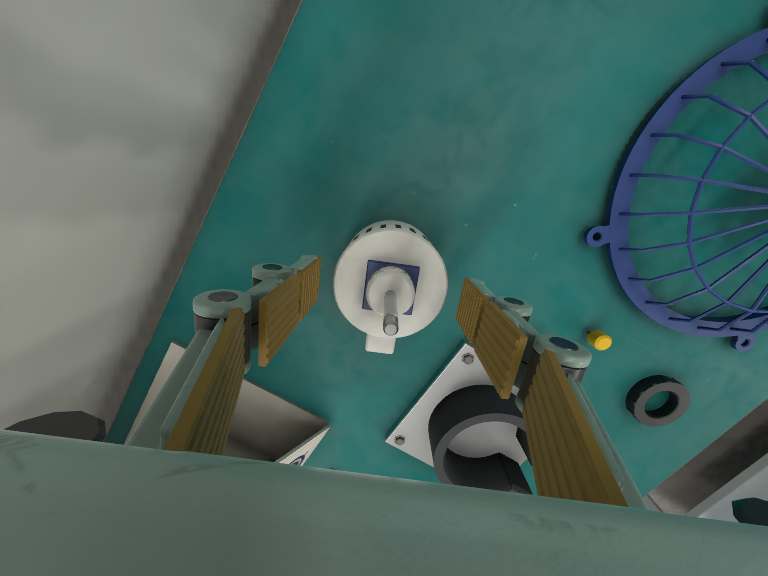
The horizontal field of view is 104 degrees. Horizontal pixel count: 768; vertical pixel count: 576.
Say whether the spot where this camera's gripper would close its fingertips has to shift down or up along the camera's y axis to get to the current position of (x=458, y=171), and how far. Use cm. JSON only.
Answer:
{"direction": "up", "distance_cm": 10.8}

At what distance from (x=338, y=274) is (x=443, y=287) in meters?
0.076

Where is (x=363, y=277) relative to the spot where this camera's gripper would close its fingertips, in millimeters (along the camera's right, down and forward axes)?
(-19, -14, 17)

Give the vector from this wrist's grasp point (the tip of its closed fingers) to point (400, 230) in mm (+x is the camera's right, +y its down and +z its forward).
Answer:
(7, -46, 8)

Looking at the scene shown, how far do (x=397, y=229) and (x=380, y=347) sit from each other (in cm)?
11.1

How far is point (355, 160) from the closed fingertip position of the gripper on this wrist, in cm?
13.6

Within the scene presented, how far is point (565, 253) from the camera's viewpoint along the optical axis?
0.935ft

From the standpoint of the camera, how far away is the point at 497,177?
0.266m

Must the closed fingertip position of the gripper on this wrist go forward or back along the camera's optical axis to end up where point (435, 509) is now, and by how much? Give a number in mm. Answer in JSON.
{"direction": "back", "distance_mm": 172}

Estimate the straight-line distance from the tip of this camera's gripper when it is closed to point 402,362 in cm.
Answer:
14.5

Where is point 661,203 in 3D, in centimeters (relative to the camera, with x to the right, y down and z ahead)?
(24.7, -7.5, 27.0)

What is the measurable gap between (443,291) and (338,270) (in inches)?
3.04

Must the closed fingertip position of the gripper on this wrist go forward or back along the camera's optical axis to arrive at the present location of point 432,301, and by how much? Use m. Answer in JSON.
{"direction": "forward", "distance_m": 0.022}

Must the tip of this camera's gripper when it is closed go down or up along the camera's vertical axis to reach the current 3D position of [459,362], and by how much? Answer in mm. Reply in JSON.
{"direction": "down", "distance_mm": 70}

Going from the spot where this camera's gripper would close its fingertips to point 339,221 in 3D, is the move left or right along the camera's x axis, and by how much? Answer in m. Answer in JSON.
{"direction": "left", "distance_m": 0.045}

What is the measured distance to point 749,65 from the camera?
0.214 m

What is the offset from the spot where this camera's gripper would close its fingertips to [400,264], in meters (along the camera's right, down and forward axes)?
(0.008, -0.023, 0.011)

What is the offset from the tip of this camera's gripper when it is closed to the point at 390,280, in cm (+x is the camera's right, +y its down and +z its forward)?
(0.0, -1.1, -0.1)

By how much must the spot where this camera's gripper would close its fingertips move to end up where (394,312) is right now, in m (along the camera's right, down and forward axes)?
(0.002, 0.007, -0.035)

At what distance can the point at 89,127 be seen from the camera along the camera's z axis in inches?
6.29
